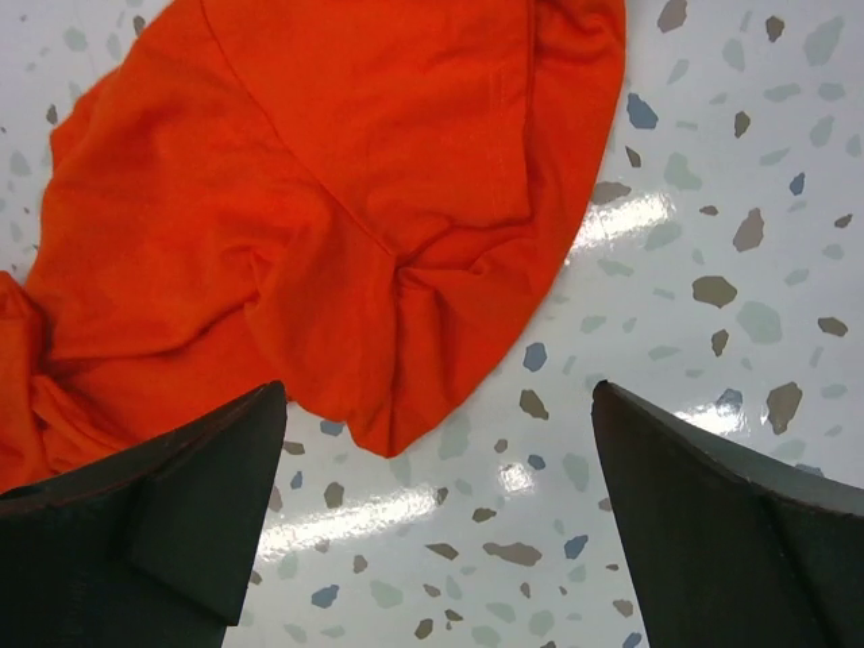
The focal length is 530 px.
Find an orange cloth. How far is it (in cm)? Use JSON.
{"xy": [321, 196], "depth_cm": 27.4}
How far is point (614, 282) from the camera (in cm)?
27.8
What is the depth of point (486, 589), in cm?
29.3
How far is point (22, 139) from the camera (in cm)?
34.4
